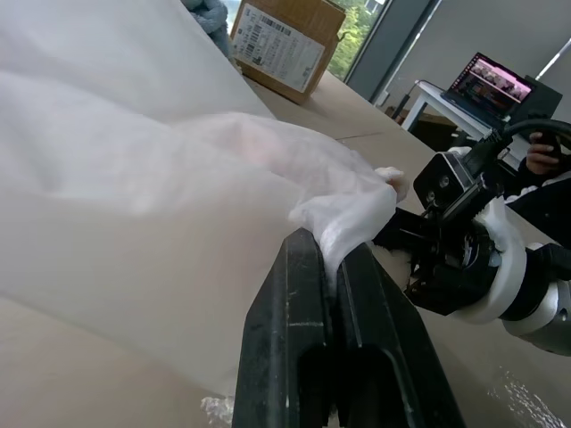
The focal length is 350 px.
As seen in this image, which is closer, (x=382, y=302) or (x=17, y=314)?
(x=382, y=302)

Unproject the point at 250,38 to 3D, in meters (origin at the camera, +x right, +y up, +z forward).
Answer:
(-0.048, 0.240, 0.479)

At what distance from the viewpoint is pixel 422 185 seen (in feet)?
0.729

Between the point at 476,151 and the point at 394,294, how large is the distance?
0.165 metres

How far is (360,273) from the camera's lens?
2.74 inches

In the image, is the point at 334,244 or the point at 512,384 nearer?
the point at 334,244

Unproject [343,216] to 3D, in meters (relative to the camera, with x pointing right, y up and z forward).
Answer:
(0.014, 0.000, 0.084)

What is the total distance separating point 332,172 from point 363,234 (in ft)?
0.115

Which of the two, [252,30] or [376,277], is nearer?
[376,277]

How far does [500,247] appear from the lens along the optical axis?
7.41 inches

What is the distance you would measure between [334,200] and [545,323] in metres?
0.174

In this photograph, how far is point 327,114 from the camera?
0.538 meters

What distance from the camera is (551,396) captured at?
10.67 inches

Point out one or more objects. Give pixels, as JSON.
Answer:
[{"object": "laptop", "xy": [499, 83]}]

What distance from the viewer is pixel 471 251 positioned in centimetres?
19.0

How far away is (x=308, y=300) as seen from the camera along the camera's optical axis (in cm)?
6.3

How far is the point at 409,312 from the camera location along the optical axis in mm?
64
